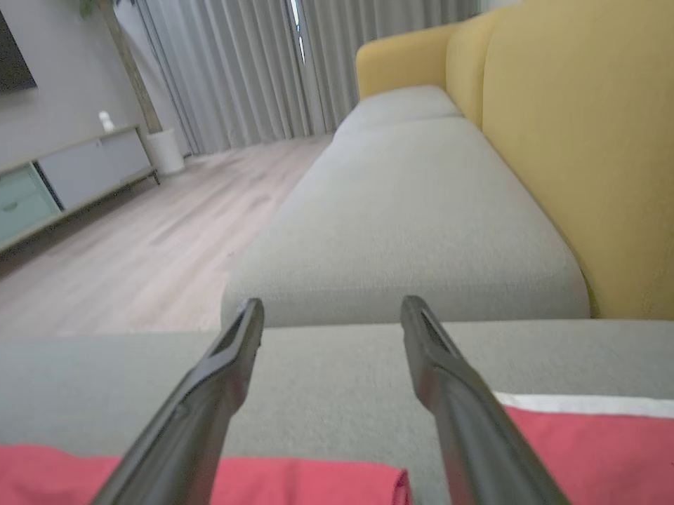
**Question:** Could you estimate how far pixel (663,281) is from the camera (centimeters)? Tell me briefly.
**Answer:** Seen from the camera, pixel (663,281) lies at a depth of 38.8 centimeters.

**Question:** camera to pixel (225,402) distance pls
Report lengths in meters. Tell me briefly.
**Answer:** Pixel (225,402) is at a depth of 0.076 meters.

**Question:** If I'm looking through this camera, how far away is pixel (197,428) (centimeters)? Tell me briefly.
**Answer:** The range from the camera to pixel (197,428) is 6.4 centimeters.

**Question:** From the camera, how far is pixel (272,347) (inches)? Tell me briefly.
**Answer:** Pixel (272,347) sits 14.4 inches from the camera.

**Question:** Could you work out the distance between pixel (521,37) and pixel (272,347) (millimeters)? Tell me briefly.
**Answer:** The distance from pixel (521,37) to pixel (272,347) is 934 millimeters.

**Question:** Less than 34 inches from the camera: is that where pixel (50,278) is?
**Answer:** No

